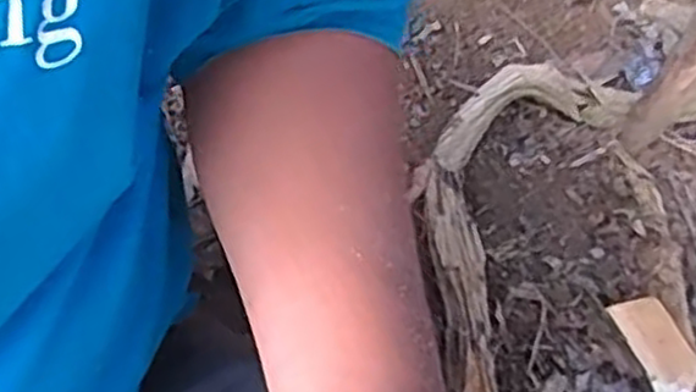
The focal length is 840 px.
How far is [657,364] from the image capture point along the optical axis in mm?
691

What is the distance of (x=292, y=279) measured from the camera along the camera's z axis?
267 millimetres

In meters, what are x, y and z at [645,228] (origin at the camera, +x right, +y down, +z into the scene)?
(0.267, 0.029, 0.797)

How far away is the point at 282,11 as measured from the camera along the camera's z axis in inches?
12.04

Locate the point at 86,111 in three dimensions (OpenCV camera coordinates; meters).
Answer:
(-0.065, -0.021, 0.202)

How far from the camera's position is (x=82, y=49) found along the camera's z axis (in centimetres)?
19.2

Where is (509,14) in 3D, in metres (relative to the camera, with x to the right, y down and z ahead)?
(0.168, -0.192, 0.903)

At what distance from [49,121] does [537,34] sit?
769mm

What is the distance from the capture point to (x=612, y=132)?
2.787 ft

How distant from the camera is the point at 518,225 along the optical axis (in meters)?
0.783

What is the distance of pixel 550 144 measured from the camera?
845 millimetres

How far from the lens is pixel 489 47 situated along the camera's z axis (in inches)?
34.54

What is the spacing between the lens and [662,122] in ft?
2.797
